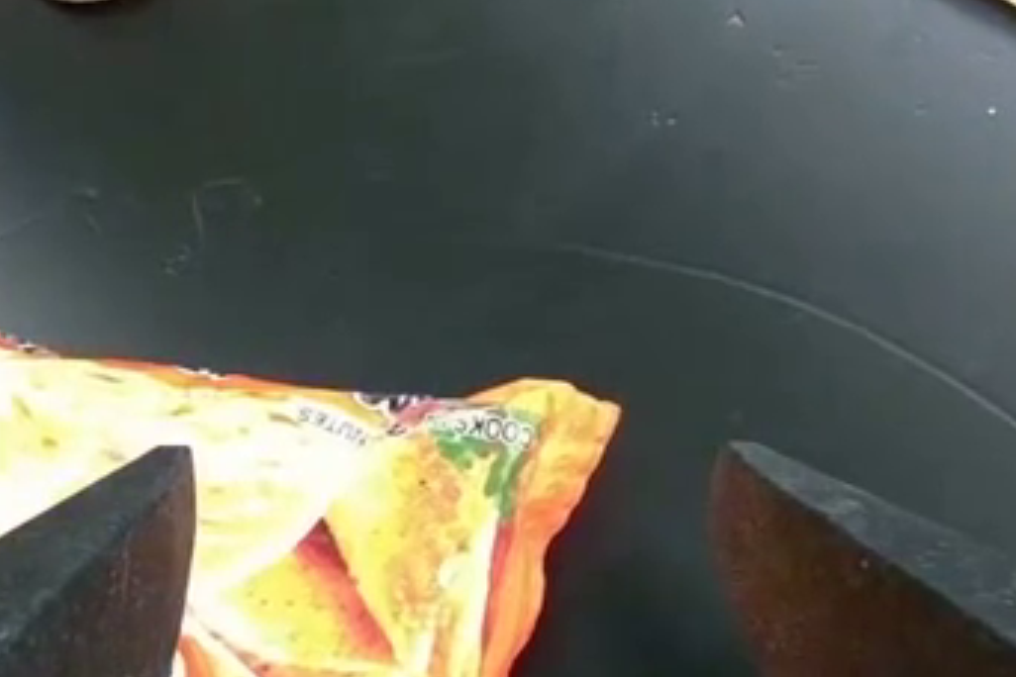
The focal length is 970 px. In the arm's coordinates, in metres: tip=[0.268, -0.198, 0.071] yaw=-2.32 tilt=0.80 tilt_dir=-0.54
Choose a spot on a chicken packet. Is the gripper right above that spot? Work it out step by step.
Chicken packet: pixel (381, 503)
Going straight down, the gripper lands at: (509, 561)
Gap right in the image: about -0.018 m
Gap up in the image: about 0.008 m
Image right, in the arm's axes = (cos(yaw), sin(yaw)) = (cos(-2.32), sin(-2.32)) = (-0.681, -0.732)
Image up, in the arm's axes = (-sin(yaw), cos(yaw)) = (0.732, -0.681)
Move = gap right * image right + gap up * image up = -0.018 * (-0.681, -0.732) + 0.008 * (0.732, -0.681) = (0.018, 0.008) m
Target = tip + move = (0.268, -0.198) + (0.018, 0.008) = (0.286, -0.190) m
Distance to move = sqrt(0.018^2 + 0.008^2) = 0.01970 m
Lined up (within 0.02 m)? 0.01970 < 0.02, so yes
